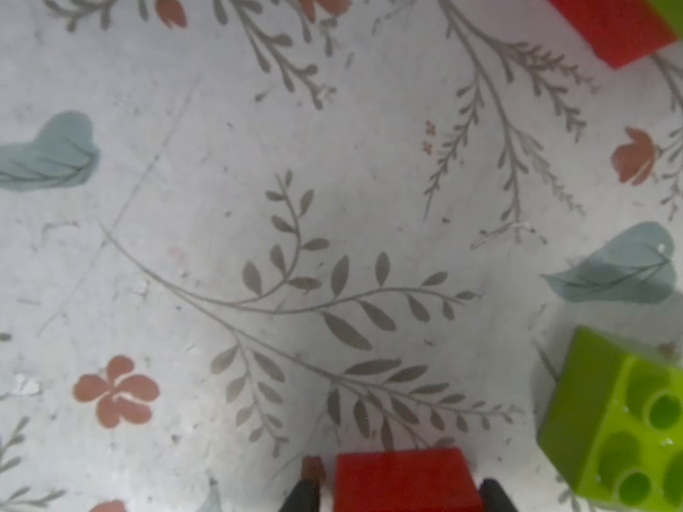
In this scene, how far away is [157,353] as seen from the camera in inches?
3.80

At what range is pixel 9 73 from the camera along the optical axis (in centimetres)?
9.0

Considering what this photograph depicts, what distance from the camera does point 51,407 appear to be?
0.324 ft

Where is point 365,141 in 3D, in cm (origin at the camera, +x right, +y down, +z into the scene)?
(0.6, -2.3, 8.9)

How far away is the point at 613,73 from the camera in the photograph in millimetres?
85

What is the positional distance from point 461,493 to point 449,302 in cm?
3.9

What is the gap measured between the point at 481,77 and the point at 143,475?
11.6cm

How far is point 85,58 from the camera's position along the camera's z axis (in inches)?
3.49

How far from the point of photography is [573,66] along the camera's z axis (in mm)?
85

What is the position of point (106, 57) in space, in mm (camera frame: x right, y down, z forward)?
(-46, -37, 89)

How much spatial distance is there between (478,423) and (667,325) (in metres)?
0.05

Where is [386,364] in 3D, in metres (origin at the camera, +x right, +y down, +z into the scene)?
(0.011, 0.025, 0.096)

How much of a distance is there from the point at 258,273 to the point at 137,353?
3.2 centimetres

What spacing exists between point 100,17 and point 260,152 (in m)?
0.04

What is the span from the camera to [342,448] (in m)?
0.10

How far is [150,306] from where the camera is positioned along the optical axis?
9.5 cm

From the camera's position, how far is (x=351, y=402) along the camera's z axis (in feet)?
0.32

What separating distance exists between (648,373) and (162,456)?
0.363 ft
